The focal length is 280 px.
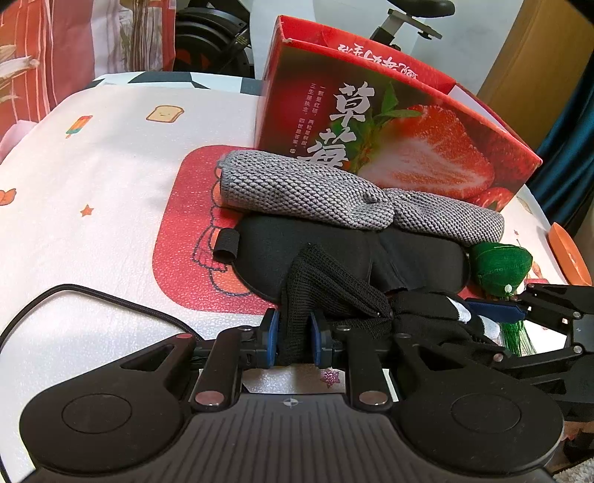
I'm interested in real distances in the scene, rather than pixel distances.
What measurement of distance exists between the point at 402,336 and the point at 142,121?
33.0cm

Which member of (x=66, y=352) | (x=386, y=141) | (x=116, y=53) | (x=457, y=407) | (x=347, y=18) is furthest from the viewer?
(x=347, y=18)

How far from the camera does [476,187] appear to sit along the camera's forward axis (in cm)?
24.5

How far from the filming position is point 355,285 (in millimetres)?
154

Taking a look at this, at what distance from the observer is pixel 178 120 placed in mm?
278

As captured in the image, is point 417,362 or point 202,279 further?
point 202,279

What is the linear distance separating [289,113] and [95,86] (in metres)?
0.389

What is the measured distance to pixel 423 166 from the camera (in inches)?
8.94

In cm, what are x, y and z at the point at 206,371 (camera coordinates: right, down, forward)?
(-2.4, 3.4, 6.9)

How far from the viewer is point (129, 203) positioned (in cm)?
19.5

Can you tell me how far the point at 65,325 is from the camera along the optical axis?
12.7 cm

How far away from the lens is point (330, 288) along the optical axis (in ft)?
0.492

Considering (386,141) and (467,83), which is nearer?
(386,141)

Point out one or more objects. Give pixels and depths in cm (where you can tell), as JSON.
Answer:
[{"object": "black glove", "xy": [327, 294], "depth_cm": 15.1}, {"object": "counter", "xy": [111, 186], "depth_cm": 20.0}, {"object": "grey knit headband", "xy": [334, 193], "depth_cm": 20.2}, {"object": "black eye mask", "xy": [334, 249]}, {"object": "green tassel", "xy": [516, 334], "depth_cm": 19.4}, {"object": "open red strawberry box", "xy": [427, 149], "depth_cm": 21.1}]

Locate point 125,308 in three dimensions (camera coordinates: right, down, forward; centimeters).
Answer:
(-10.4, 3.7, 14.8)

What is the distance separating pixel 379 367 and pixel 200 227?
0.167 meters

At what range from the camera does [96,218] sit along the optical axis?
17.8cm

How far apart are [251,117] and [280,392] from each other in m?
0.301
